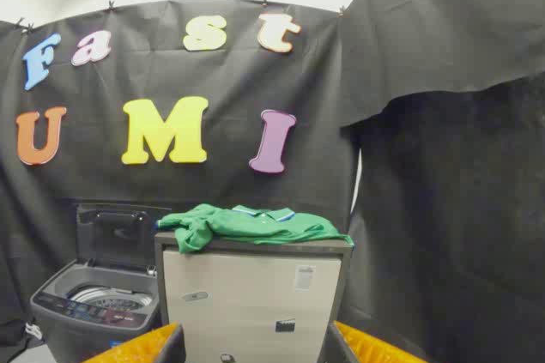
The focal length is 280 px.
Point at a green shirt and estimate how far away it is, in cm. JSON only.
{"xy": [254, 226], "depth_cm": 54.2}
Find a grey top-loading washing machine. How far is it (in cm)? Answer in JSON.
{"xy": [95, 320], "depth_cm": 53.3}
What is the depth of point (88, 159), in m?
0.997
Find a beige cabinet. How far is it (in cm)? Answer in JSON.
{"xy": [250, 338], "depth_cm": 57.7}
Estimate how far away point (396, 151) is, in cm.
76.7
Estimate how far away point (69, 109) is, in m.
0.927
